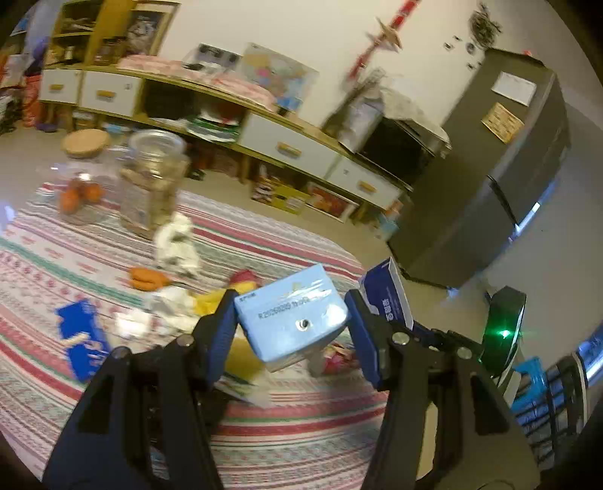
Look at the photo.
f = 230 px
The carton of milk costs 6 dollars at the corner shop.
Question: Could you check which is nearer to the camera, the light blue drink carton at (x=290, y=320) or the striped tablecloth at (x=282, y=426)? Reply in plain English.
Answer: Of the striped tablecloth at (x=282, y=426) and the light blue drink carton at (x=290, y=320), the one nearer the lens is the light blue drink carton.

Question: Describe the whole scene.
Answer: A black gripper holds a light blue box above a table with a striped cloth, where jars, wrappers and other small items are scattered. Behind it are a long low cabinet with white drawers, a wall with decorations and a dark fridge, all seen at a tilt.

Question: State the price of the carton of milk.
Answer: 6 dollars

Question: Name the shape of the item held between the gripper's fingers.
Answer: A rectangular box

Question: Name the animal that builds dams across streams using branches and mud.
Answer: The beaver

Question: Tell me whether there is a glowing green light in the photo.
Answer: Yes, there is.

